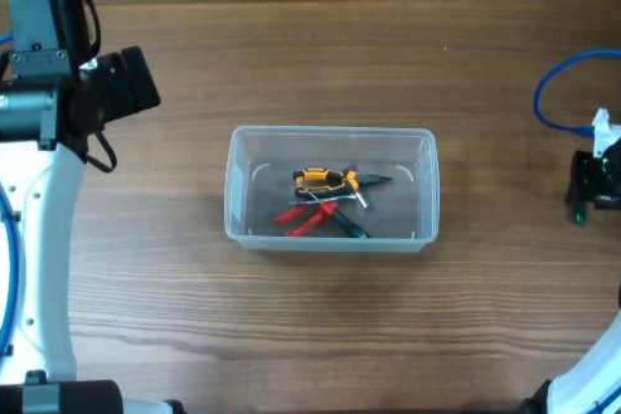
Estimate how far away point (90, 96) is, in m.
0.487
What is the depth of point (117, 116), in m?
0.627
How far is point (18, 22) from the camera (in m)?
0.474
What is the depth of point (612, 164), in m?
0.773
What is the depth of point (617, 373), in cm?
58.5
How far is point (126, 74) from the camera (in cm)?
61.6
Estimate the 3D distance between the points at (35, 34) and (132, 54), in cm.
16.3
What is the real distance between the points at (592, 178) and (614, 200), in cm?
4.4
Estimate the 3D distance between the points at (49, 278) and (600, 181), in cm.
70.4
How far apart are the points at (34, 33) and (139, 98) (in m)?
0.172
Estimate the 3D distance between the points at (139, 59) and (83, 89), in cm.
18.0
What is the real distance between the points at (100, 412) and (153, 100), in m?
0.353
